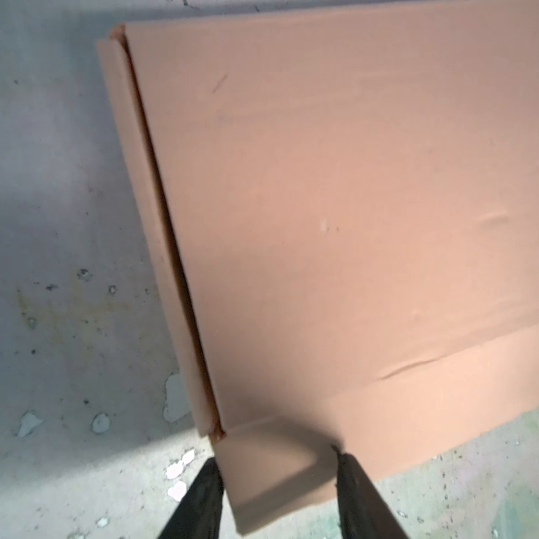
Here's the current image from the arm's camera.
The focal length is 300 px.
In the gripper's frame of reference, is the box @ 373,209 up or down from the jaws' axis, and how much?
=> up 6.7 cm
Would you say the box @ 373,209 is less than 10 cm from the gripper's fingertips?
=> yes
